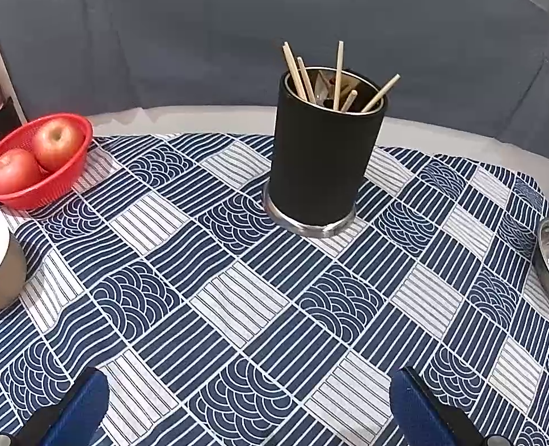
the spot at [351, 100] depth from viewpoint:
34.3 cm
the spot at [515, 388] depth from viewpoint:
29.2 cm
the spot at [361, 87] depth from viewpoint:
34.3 cm
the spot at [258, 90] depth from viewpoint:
53.2 cm
